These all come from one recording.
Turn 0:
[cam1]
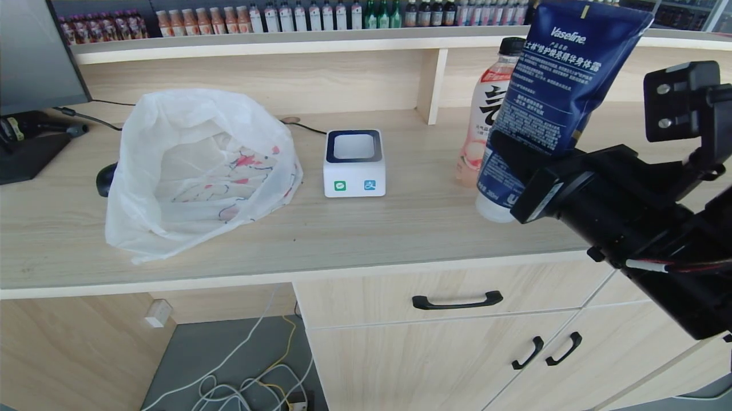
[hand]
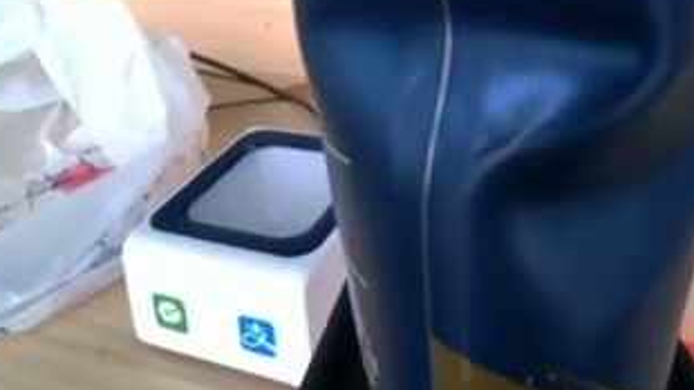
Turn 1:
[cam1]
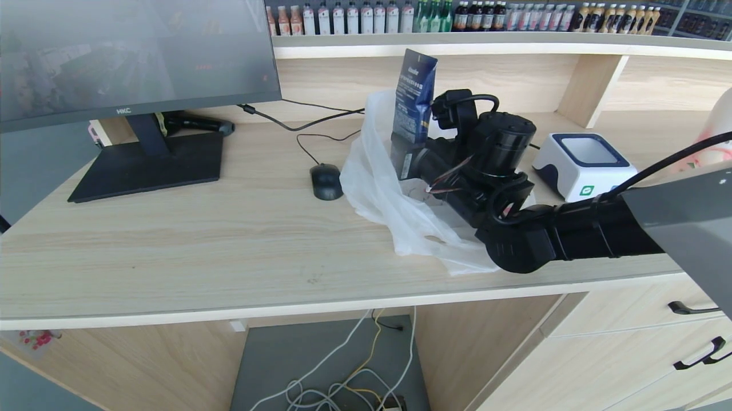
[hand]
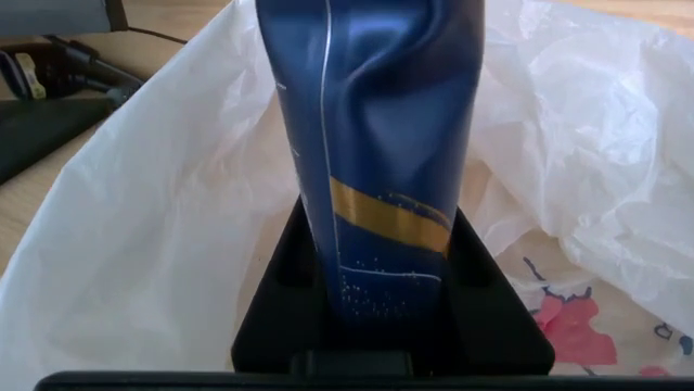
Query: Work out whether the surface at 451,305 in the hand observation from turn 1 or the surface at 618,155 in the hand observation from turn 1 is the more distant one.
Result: surface at 618,155 in the hand observation from turn 1
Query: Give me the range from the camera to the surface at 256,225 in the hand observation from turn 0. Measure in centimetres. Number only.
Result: 32.5
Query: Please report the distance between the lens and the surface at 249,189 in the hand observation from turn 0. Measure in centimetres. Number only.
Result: 35.3
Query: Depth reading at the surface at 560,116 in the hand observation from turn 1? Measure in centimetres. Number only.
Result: 14.1
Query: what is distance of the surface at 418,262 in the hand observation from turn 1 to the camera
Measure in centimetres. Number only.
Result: 6.6
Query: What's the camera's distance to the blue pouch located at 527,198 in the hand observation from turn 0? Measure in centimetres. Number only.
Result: 5.0
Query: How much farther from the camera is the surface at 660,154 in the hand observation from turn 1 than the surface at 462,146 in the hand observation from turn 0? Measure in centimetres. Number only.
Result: 9.4
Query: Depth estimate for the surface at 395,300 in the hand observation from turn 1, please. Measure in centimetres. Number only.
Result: 6.9
